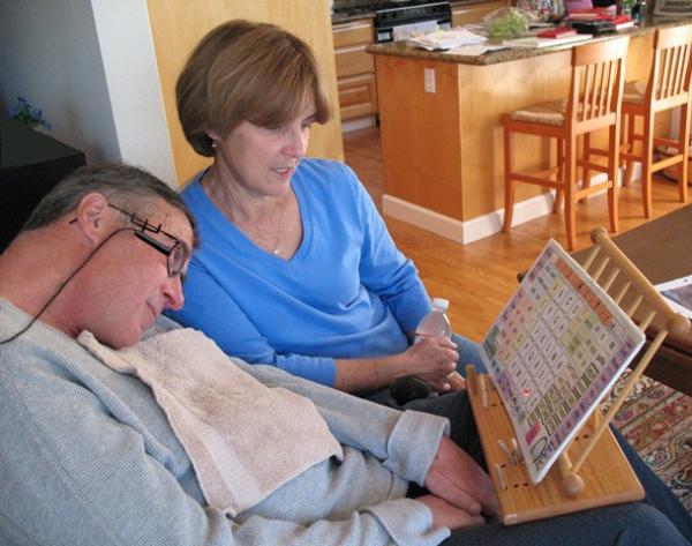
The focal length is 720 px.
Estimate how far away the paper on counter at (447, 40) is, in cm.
348.0
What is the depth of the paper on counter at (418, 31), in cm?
564.1
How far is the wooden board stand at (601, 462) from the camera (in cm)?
99.8
